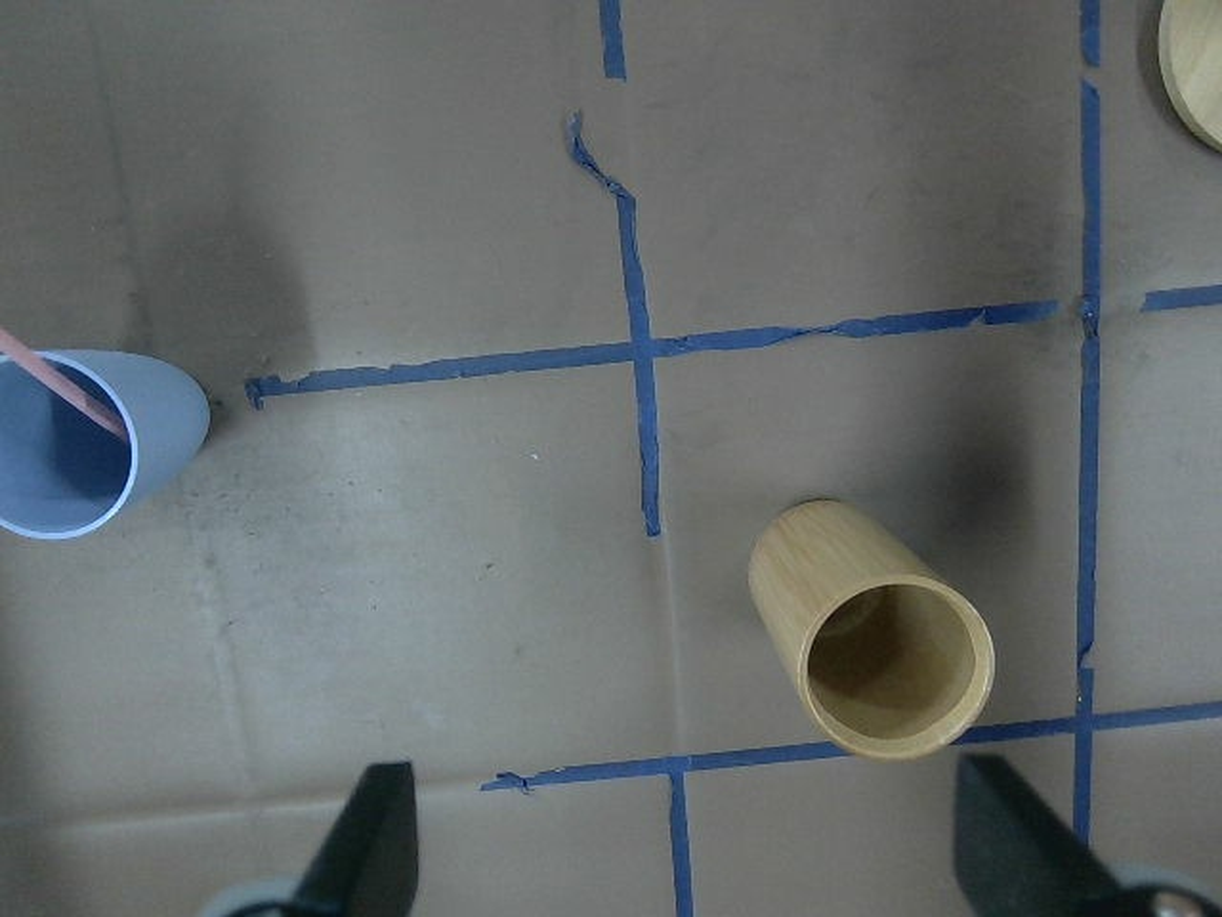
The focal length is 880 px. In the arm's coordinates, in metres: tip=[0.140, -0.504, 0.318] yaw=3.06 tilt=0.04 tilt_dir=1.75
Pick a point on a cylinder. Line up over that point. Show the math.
Cylinder: at (884, 650)
Going straight down, the gripper lands at: (632, 486)
Gap right in the image ≈ 0.127 m
Gap up in the image ≈ -0.080 m
Image right, in the arm's axes = (cos(yaw), sin(yaw)) = (cos(3.06), sin(3.06)) = (-0.997, 0.082)
Image up, in the arm's axes = (-sin(yaw), cos(yaw)) = (-0.082, -0.997)
Move = gap right · image right + gap up · image up = 0.127 · (-0.997, 0.082) + (-0.080) · (-0.082, -0.997) = (-0.120, 0.090) m
New position = tip + move = (0.140, -0.504) + (-0.120, 0.090) = (0.020, -0.414) m
Distance to move = √((-0.120)² + 0.090²) = 0.150 m
Lined up to begin with (within 0.02 m)? 0.150 ≥ 0.02, so no
